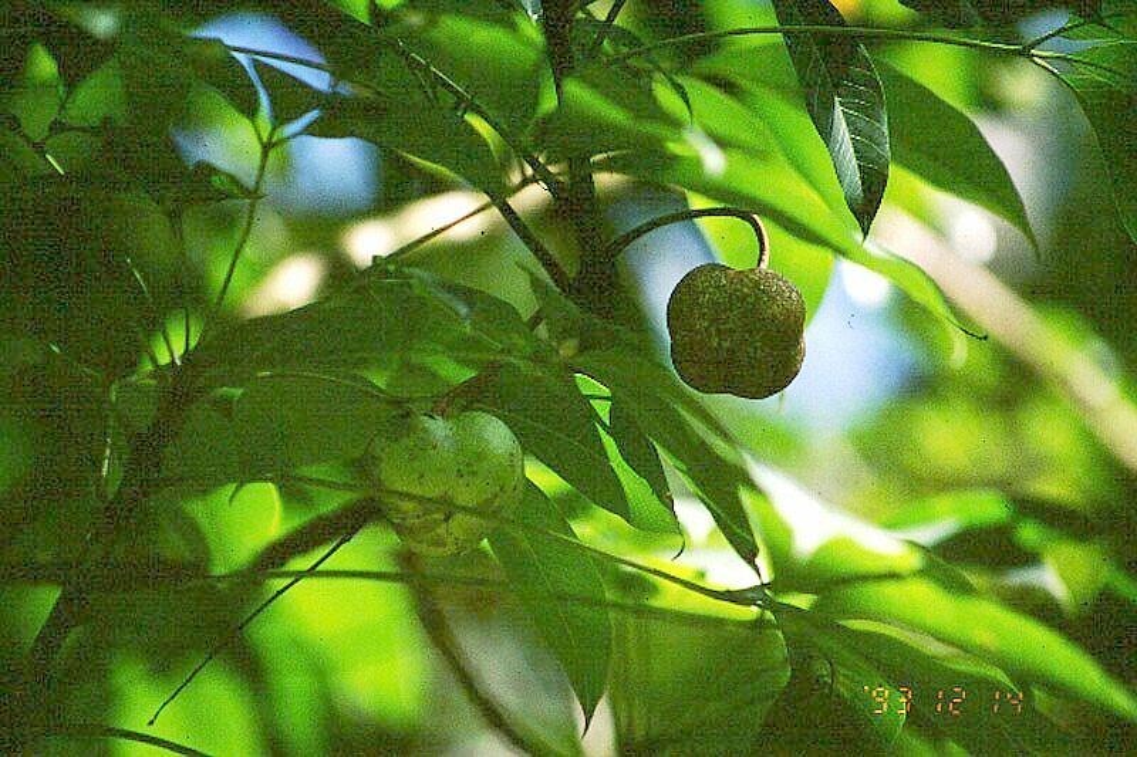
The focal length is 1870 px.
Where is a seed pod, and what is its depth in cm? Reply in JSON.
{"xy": [449, 479], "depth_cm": 50.2}
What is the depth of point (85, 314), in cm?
53.8
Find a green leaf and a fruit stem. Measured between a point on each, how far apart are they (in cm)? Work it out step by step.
Green leaf: pixel (361, 331), depth ≈ 52.3 cm
Fruit stem: pixel (691, 216), depth ≈ 55.4 cm
Difference across the image ≈ 10.0 cm
Depth difference = 55.4 − 52.3 = 3.1 cm
Distance = √(difference across the image² + depth difference²) = √(10.0² + 3.1²) = 10.5 cm
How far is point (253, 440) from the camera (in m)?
0.525
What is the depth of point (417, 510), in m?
0.505
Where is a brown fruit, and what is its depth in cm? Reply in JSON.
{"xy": [736, 331], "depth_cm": 56.2}
